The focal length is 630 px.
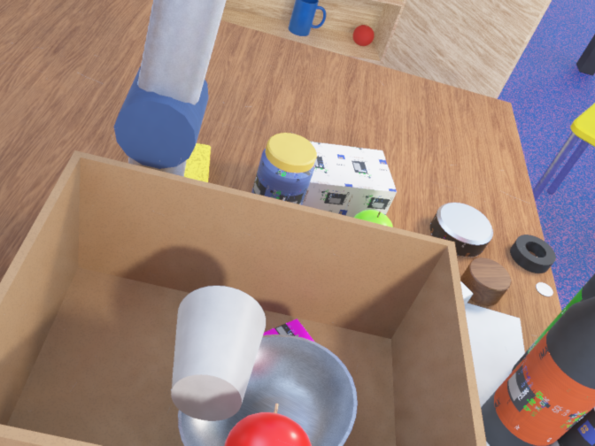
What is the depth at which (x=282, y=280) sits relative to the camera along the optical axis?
0.715 metres

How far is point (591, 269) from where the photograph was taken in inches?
86.22

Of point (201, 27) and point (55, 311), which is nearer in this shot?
point (201, 27)

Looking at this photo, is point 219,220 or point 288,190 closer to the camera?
point 219,220

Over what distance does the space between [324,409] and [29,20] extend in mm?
868

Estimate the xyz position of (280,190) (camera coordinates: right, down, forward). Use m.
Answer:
(-0.021, -0.039, 0.753)

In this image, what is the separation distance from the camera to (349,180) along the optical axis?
2.882 feet

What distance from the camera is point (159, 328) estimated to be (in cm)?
69.5

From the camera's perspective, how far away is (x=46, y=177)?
0.822 metres

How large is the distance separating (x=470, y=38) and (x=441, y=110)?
575mm

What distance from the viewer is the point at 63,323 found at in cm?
66.8

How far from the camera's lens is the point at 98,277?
72.3cm

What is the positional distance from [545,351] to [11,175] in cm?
66.9

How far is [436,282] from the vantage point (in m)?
0.665

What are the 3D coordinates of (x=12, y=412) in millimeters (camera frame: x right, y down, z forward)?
(-270, 181, 585)

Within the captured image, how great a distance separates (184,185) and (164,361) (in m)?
0.192
